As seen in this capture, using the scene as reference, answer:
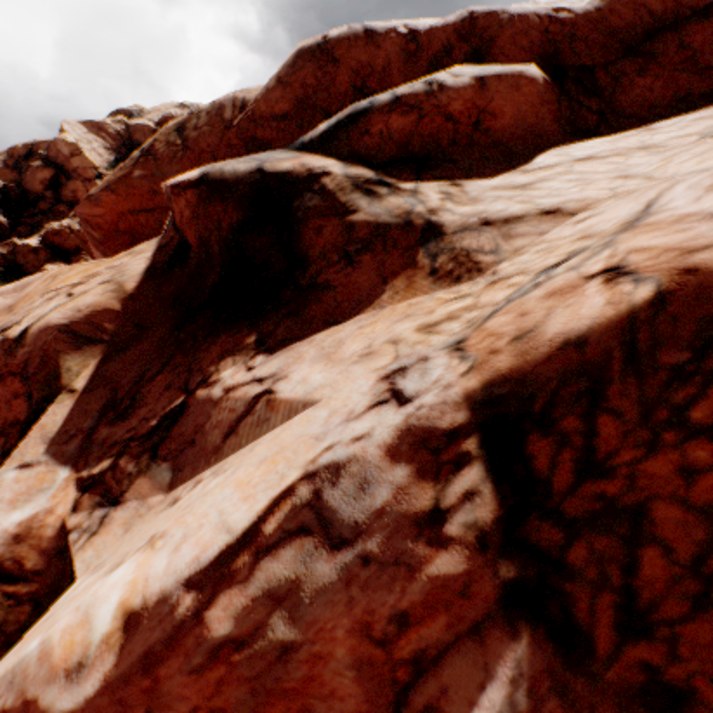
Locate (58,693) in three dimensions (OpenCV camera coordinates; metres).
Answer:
(-2.83, 3.19, 5.42)

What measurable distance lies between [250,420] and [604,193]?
297 inches

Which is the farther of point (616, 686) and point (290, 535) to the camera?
point (290, 535)

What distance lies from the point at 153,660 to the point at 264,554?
1.33 metres

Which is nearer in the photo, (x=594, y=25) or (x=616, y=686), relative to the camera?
(x=616, y=686)

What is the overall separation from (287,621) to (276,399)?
14.7 feet

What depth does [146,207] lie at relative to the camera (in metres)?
22.6

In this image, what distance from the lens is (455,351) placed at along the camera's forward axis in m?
7.47

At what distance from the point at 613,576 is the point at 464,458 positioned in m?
1.74

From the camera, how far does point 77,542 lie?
9887 millimetres

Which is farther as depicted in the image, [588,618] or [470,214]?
[470,214]

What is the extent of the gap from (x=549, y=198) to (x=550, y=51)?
905cm

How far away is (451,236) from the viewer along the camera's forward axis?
10765 mm

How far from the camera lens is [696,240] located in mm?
5648

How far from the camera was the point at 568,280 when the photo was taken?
679cm

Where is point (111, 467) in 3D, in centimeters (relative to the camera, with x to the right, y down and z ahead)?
(-475, 214, 1095)

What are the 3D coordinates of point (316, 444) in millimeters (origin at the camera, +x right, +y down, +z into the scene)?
(-498, 1106, 7056)

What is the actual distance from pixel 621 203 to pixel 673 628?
6.36m

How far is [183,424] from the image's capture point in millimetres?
11216

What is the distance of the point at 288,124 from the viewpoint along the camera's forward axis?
19215mm

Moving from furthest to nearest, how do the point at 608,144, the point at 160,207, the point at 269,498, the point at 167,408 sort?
the point at 160,207 > the point at 608,144 > the point at 167,408 > the point at 269,498

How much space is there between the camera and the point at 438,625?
517cm

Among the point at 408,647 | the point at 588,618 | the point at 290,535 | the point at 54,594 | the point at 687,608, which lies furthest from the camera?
the point at 54,594
